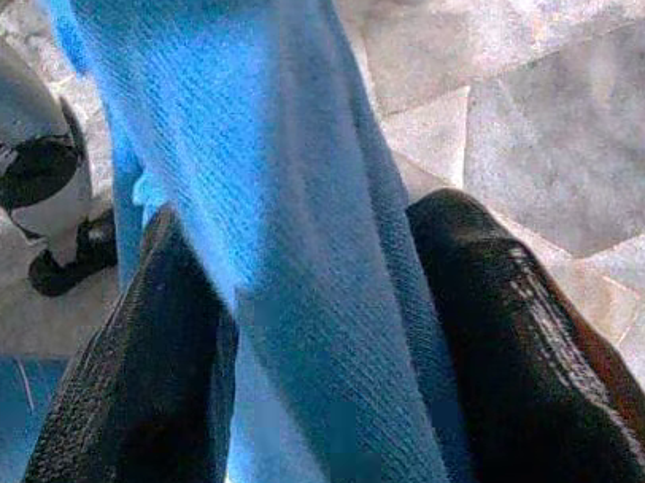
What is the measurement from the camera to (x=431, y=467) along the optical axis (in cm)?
6.2

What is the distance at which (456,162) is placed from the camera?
0.874 metres

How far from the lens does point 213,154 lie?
0.062 m

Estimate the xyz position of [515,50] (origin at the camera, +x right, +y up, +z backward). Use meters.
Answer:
(0.274, 0.274, -0.932)

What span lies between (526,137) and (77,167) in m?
0.612

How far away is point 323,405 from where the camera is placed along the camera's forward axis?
0.062 metres

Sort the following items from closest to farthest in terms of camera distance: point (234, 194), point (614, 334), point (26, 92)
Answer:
point (234, 194) → point (26, 92) → point (614, 334)

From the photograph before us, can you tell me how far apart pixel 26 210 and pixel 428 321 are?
507mm

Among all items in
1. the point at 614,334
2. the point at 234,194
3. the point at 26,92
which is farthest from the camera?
the point at 614,334

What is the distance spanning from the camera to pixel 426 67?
91.5 centimetres

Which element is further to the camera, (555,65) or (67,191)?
(555,65)

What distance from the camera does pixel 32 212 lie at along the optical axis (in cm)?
51.6

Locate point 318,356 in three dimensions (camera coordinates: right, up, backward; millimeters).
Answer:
(-1, -11, -61)

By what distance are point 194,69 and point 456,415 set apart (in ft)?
0.141

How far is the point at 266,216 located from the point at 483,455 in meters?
0.031

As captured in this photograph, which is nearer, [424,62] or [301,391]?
[301,391]

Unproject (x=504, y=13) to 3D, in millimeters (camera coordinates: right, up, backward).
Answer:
(264, 334, -950)

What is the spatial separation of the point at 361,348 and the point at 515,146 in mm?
874

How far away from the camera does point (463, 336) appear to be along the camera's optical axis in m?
0.068

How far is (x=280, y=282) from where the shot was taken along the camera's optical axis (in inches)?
2.41

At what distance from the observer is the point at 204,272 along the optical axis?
0.226ft
